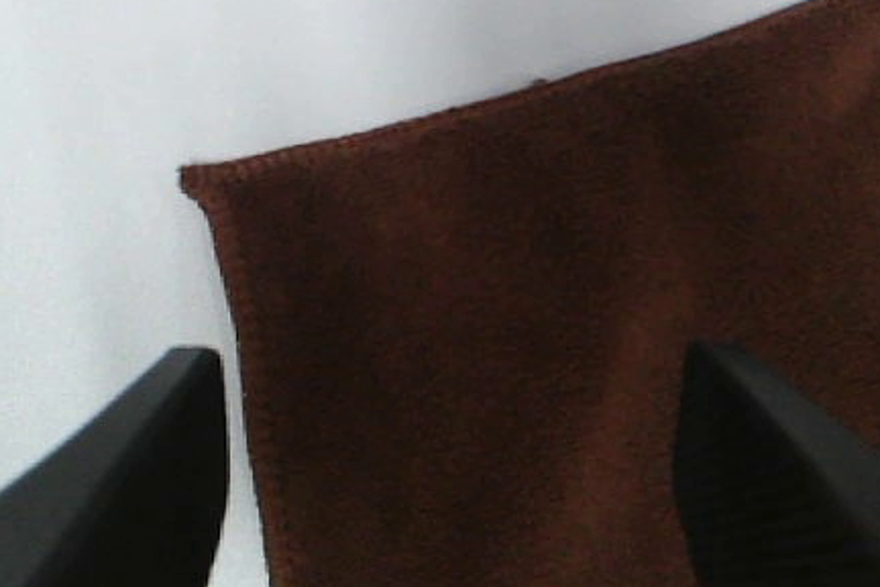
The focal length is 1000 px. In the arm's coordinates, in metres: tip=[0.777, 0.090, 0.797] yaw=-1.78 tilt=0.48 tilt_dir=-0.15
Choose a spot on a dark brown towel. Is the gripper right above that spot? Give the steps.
Dark brown towel: pixel (848, 186)
Where the gripper would land: (451, 360)
Error right in the picture ≈ 0.076 m
Error up in the picture ≈ 0.035 m
Picture right, in the arm's axes = (cos(yaw), sin(yaw)) = (cos(-1.78), sin(-1.78)) = (-0.208, -0.978)
Picture up, in the arm's axes = (-sin(yaw), cos(yaw)) = (0.978, -0.208)
Move = error right · picture right + error up · picture up = 0.076 · (-0.208, -0.978) + 0.035 · (0.978, -0.208) = (0.018, -0.082) m
Goal = tip + move = (0.777, 0.090) + (0.018, -0.082) = (0.795, 0.008) m
Distance to move = √(0.018² + (-0.082)²) = 0.084 m
Lined up (within 0.02 m)? 0.084 ≥ 0.02, so no
